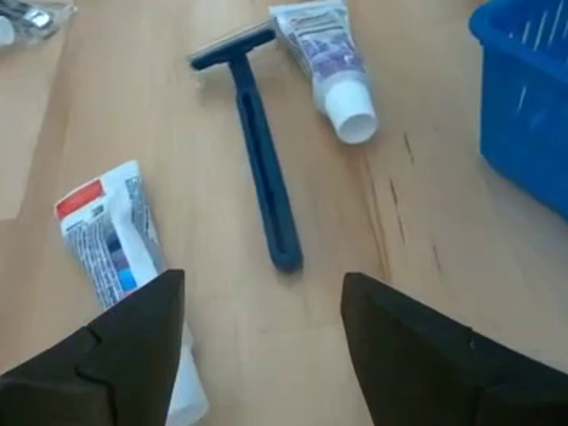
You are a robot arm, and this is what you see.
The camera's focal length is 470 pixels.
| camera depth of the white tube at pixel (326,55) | 7.3 inches |
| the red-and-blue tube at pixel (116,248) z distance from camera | 5.7 inches |
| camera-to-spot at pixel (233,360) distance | 5.6 inches |
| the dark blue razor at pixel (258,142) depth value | 7.2 inches |
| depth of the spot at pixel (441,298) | 5.9 inches |
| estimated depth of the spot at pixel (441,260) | 6.2 inches |
